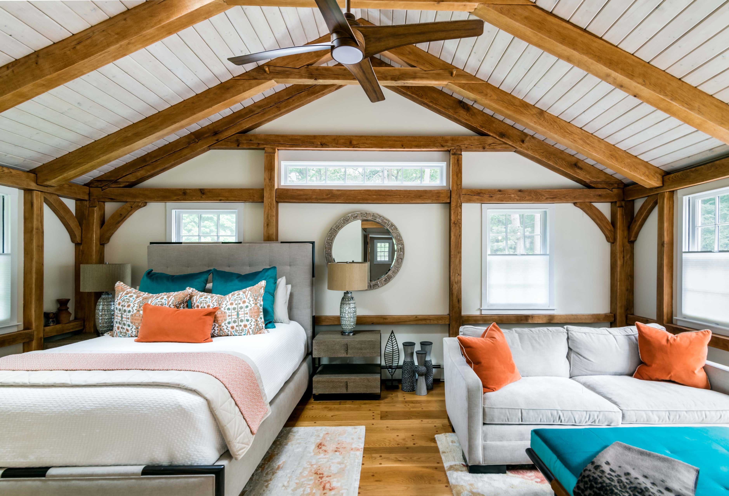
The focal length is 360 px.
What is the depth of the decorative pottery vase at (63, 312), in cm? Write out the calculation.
Opposite edges: (64, 298), (64, 323)
True size ≈ 27.4 cm
Size in the image = 323 - 298 = 25 px
Distance = focal length · true size / size in the image = 360 · 27.4 / 25 = 394.6 cm
